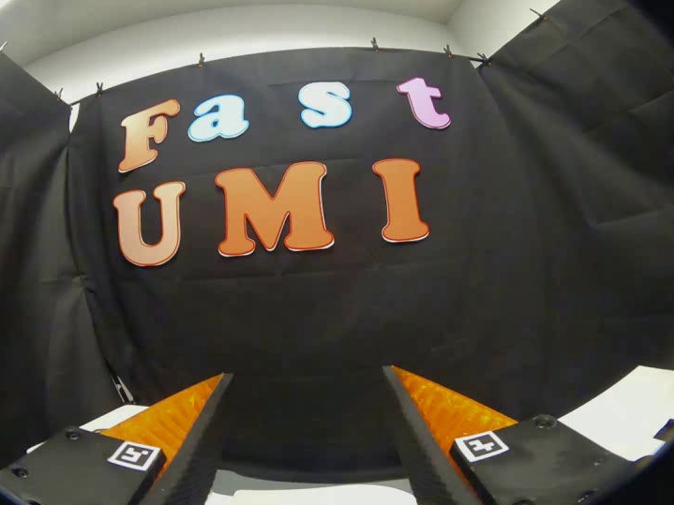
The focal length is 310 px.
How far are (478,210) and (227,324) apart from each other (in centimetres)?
105.0

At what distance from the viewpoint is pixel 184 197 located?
3.275 feet

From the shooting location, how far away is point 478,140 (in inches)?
44.76

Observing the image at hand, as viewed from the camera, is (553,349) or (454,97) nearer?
(553,349)

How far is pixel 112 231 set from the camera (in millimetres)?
989

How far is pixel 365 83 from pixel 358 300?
101.3 centimetres

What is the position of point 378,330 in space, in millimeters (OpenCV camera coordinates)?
(145, 305, 1019)

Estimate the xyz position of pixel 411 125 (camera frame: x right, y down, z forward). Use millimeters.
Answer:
(310, -586, 1119)

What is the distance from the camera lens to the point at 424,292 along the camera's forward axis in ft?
3.436

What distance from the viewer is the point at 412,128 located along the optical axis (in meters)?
1.118

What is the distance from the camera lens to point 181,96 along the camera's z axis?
1041 millimetres

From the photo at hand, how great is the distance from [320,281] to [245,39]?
1388mm

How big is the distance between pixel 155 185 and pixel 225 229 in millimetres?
366

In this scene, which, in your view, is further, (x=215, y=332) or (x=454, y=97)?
(x=454, y=97)

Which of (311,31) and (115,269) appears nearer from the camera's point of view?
(115,269)

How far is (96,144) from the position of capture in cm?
98.4

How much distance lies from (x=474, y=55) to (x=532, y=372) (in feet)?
6.029

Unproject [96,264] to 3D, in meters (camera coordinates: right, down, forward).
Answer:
(-0.971, 0.057, 0.966)

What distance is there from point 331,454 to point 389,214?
1.103 metres

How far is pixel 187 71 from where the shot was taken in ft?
3.476

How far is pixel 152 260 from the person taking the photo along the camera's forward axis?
982mm
